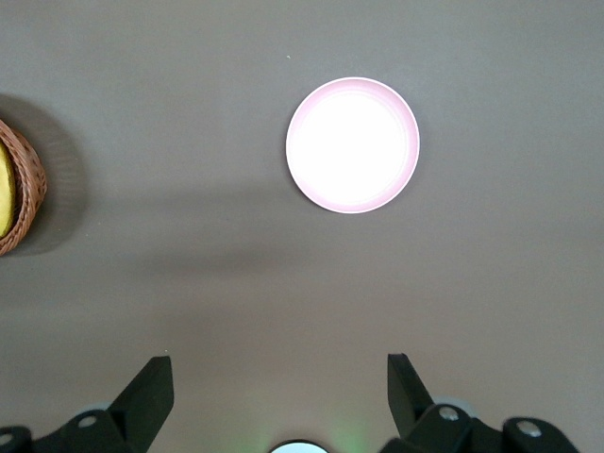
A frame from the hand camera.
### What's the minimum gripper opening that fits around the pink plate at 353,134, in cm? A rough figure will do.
About 20 cm.

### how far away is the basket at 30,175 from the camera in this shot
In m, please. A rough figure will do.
About 0.50 m.

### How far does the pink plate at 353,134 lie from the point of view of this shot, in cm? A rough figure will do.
About 55 cm.

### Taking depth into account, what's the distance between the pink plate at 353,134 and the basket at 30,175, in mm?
About 460 mm.

